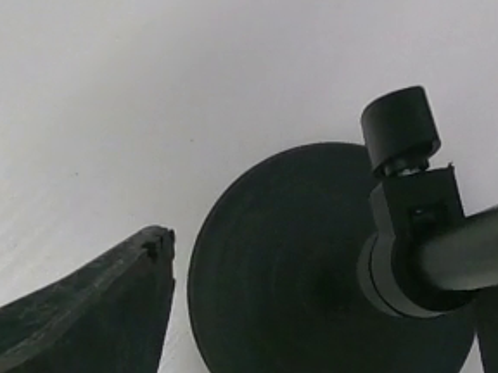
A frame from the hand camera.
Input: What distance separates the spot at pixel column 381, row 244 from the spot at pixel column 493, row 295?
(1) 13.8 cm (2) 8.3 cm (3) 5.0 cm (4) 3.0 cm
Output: (4)
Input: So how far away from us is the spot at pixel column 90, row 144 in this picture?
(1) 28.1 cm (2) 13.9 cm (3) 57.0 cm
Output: (1)
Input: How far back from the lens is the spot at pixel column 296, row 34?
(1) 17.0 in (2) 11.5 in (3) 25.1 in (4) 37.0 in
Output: (2)
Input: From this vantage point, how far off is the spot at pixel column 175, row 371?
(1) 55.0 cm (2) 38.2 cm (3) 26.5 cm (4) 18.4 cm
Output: (3)
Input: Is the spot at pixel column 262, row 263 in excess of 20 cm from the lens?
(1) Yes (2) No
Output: (1)
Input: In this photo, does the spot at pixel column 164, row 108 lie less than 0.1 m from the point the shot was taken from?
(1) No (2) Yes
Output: (1)
